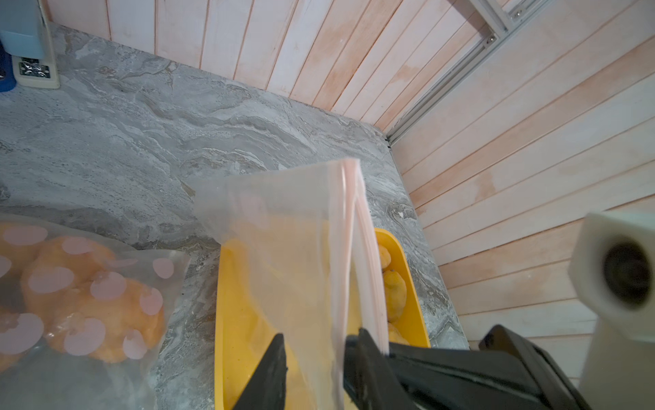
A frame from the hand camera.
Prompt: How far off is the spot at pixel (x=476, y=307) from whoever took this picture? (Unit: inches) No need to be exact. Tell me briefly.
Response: Estimated at 24 in.

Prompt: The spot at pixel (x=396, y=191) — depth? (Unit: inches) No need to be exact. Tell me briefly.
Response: The depth is 26 in.

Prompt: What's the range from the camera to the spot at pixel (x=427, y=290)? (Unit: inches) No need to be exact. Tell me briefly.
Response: Depth: 22 in.

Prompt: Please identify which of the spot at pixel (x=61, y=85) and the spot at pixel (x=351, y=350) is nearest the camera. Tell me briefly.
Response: The spot at pixel (x=351, y=350), by the look of it.

